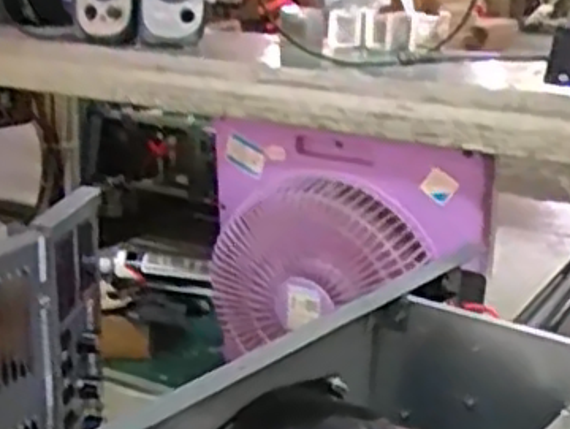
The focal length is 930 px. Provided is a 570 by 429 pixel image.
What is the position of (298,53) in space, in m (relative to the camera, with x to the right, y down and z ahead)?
(0.016, -0.195, 1.141)

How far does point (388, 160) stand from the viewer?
921 mm

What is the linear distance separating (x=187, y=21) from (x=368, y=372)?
54.7 cm

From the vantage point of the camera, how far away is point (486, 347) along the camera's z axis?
0.69m

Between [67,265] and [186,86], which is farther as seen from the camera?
[186,86]

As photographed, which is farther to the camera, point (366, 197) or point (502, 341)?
point (366, 197)

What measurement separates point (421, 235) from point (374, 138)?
121 millimetres

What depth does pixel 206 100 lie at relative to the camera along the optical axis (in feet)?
3.32

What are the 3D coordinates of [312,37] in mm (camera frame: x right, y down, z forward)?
(33, -213, 1136)

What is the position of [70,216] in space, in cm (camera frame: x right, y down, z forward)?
(-20.2, 0.2, 87.3)

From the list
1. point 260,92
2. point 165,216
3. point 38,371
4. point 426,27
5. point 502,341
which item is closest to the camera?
point 502,341

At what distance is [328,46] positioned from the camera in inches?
46.55

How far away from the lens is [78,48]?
42.91 inches

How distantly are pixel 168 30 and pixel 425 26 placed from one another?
1.021 ft

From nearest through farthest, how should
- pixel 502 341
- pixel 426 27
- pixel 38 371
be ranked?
pixel 502 341 → pixel 38 371 → pixel 426 27

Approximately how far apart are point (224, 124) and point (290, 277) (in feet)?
0.61

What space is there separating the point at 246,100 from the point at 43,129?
709mm

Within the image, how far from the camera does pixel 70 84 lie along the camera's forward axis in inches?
41.06

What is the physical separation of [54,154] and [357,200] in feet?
2.48

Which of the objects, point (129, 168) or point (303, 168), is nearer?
point (303, 168)

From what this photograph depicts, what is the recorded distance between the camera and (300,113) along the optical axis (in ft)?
3.06

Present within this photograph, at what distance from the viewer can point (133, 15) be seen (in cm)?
110.6

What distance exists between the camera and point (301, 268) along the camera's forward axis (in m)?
0.99
